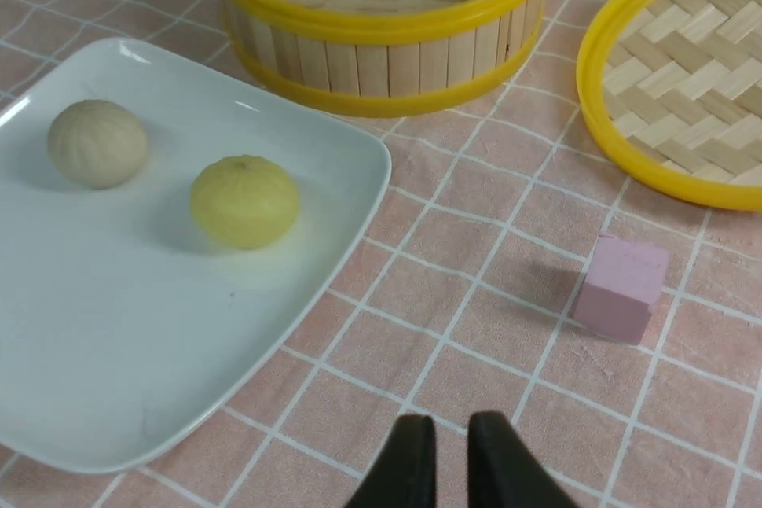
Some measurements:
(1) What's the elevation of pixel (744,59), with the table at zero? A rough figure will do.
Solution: It's 2 centimetres up.
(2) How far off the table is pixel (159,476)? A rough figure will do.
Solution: Its height is 0 centimetres.
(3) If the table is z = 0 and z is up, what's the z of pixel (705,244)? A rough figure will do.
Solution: Its height is 0 centimetres.
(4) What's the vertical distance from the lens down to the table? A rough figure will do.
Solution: The camera is at 30 centimetres.
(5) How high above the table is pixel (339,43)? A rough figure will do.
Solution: It's 5 centimetres up.
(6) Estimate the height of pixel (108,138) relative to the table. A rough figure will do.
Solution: It's 4 centimetres up.
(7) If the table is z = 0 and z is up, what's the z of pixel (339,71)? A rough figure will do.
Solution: It's 3 centimetres up.
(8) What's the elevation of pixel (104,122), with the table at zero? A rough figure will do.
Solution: It's 5 centimetres up.
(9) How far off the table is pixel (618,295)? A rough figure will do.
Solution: It's 3 centimetres up.
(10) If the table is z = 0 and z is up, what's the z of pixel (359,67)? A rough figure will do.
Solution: It's 4 centimetres up.
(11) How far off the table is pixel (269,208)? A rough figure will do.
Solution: Its height is 4 centimetres.
